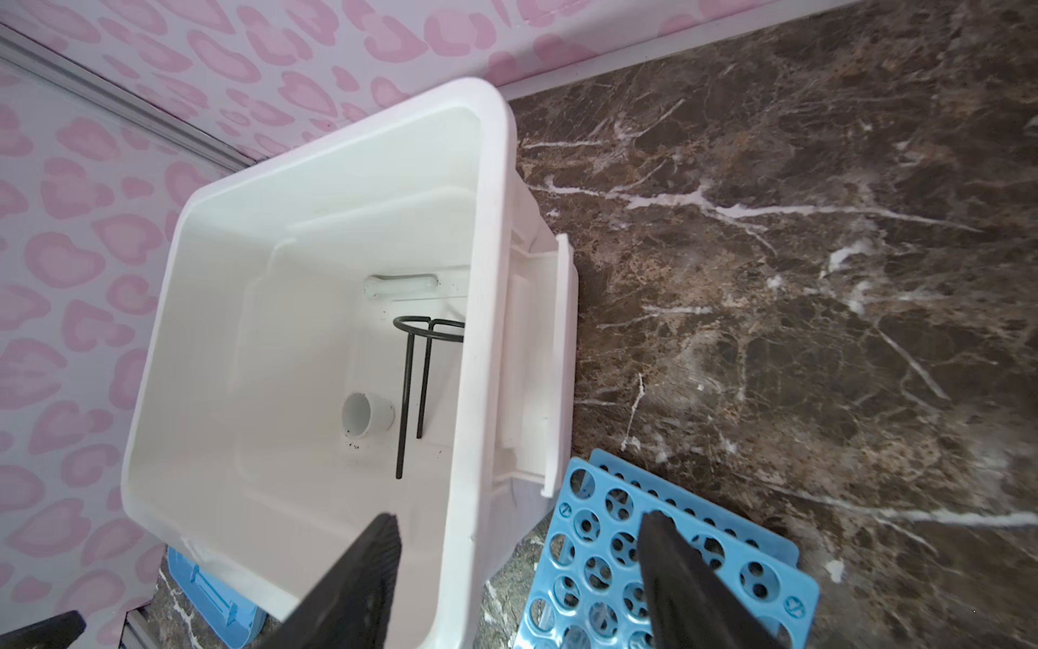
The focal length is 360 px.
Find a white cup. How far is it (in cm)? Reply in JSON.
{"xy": [365, 409], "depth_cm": 35.3}
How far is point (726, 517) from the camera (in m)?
0.227
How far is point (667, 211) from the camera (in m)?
0.283
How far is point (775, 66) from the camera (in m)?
0.264
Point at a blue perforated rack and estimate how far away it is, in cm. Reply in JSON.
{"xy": [585, 602], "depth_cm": 21.1}
